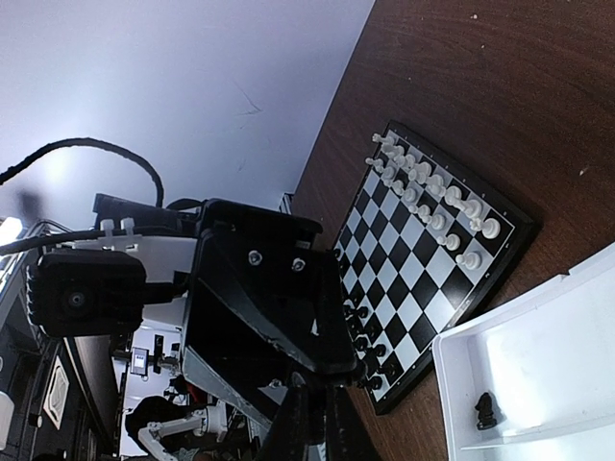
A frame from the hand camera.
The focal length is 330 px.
depth at pixel 533,399:
189 mm
pixel 564,356 z-depth:
177 mm
pixel 524,117 camera distance:
249 mm
